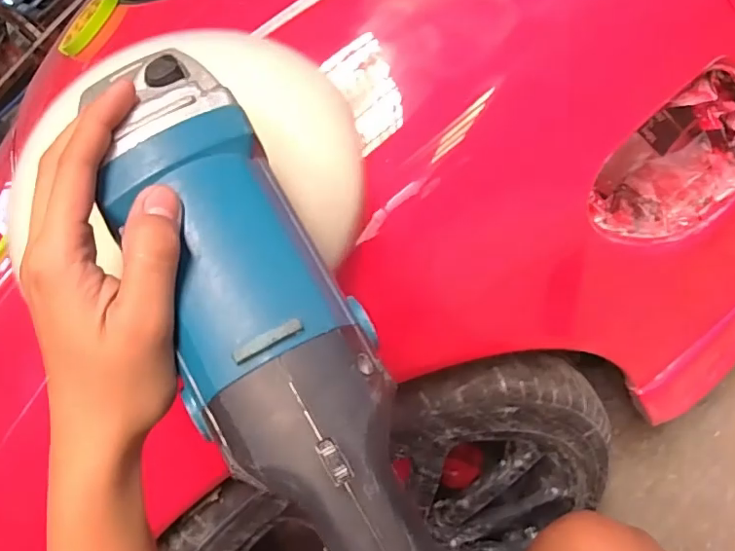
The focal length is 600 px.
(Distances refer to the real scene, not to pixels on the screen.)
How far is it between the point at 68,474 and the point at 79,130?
0.509 feet

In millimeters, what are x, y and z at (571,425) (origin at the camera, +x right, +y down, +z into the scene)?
(233, 165, 641)

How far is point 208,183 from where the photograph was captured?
256 mm

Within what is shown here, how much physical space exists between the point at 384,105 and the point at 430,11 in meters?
0.086

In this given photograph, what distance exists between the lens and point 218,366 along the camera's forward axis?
9.11 inches

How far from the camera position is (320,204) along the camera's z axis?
38.2 cm

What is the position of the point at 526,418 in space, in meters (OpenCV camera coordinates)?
(0.167, 0.147, 0.603)

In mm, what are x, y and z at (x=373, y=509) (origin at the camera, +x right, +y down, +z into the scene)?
(2, 89, 218)

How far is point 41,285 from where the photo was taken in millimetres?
225

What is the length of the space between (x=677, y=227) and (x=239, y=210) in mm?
501

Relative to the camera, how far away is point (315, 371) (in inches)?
9.09

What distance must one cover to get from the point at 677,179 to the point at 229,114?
53.2cm

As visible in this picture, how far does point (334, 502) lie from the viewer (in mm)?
218

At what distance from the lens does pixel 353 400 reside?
0.756ft

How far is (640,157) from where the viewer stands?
60.6 centimetres

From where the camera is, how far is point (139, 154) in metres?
0.254
